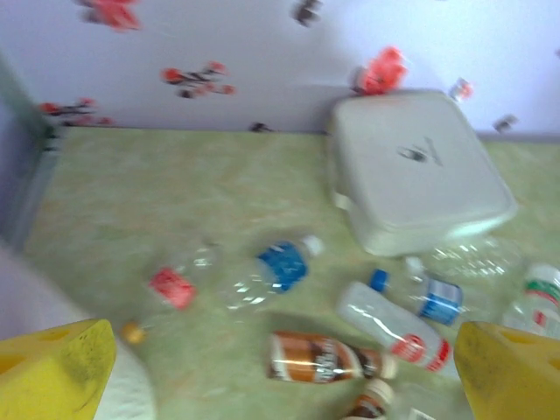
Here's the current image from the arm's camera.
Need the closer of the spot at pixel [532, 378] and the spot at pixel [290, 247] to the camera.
spot at pixel [532, 378]

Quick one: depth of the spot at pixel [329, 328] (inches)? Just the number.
18.7

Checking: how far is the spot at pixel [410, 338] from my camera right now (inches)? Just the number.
16.8

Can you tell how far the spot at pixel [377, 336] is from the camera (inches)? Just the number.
17.2

